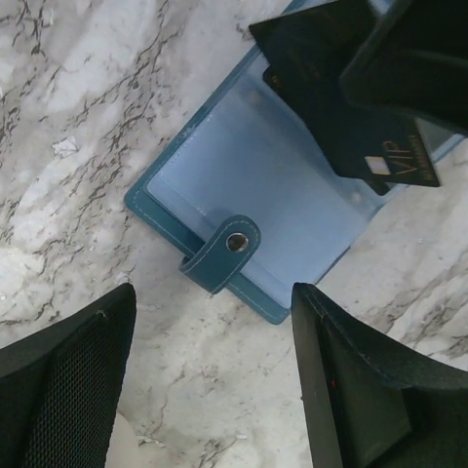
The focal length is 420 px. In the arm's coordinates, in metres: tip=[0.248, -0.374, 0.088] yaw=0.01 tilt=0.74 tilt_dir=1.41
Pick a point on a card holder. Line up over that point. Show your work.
Card holder: at (240, 194)
Where the gripper would land: (200, 264)
Gap right in the picture ≈ 0.020 m
Gap up in the picture ≈ 0.032 m
Picture right, in the arm's axes = (cos(yaw), sin(yaw)) = (cos(0.01), sin(0.01)) = (1.000, 0.010)
Picture up, in the arm's axes = (-sin(yaw), cos(yaw)) = (-0.010, 1.000)
Move = gap right * picture right + gap up * picture up = 0.020 * (1.000, 0.010) + 0.032 * (-0.010, 1.000) = (0.020, 0.032) m
Target = tip + move = (0.248, -0.374) + (0.020, 0.032) = (0.268, -0.342) m
Distance to move = sqrt(0.020^2 + 0.032^2) = 0.038 m
Lined up before the move (within 0.02 m)? 0.038 >= 0.02, so no
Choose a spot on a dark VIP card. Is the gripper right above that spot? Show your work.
Dark VIP card: at (369, 138)
Where the gripper would land: (200, 264)
Gap right in the picture ≈ 0.066 m
Gap up in the picture ≈ 0.055 m
Picture right, in the arm's axes = (cos(yaw), sin(yaw)) = (cos(0.01), sin(0.01)) = (1.000, 0.010)
Picture up, in the arm's axes = (-sin(yaw), cos(yaw)) = (-0.010, 1.000)
Move = gap right * picture right + gap up * picture up = 0.066 * (1.000, 0.010) + 0.055 * (-0.010, 1.000) = (0.065, 0.056) m
Target = tip + move = (0.248, -0.374) + (0.065, 0.056) = (0.313, -0.318) m
Distance to move = sqrt(0.065^2 + 0.056^2) = 0.086 m
Lined up (within 0.02 m)? 0.086 >= 0.02, so no
